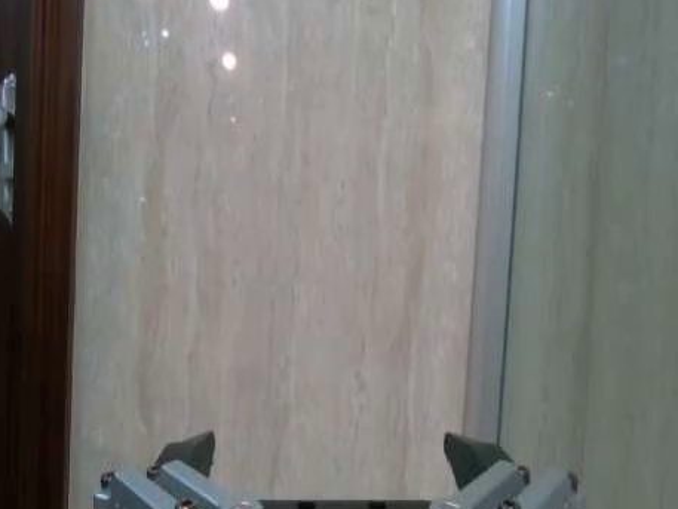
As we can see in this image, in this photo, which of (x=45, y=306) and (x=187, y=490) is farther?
(x=45, y=306)

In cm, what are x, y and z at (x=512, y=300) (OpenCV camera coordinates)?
(21.2, 4.4, 60.8)

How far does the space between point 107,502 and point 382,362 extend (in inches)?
19.41

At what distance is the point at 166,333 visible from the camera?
55.8 centimetres

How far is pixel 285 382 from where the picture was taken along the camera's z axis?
1.926ft

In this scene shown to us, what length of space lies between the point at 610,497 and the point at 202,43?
2.313ft

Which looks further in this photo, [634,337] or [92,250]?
[634,337]

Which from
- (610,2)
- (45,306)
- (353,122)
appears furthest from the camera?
(610,2)

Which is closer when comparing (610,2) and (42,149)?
(42,149)

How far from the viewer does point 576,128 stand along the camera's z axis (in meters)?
0.649

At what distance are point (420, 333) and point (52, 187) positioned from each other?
1.488ft

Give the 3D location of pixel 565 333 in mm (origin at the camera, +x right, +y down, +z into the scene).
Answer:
(303, 80, 665)

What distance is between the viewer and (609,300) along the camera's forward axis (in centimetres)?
68.0

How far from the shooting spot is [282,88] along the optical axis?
0.585 metres

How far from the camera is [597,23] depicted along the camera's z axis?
659 millimetres

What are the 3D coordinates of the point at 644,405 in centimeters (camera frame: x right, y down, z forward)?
(42.6, 16.0, 69.3)

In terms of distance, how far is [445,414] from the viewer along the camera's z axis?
63.0 cm

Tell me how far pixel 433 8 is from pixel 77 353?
0.533 m

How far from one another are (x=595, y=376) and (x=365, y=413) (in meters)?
0.325

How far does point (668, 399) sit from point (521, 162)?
1.135 feet

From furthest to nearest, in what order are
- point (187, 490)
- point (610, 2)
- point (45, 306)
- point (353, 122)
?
point (610, 2), point (353, 122), point (45, 306), point (187, 490)

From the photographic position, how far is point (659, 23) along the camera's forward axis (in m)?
0.688

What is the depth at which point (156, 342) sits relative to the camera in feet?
1.823
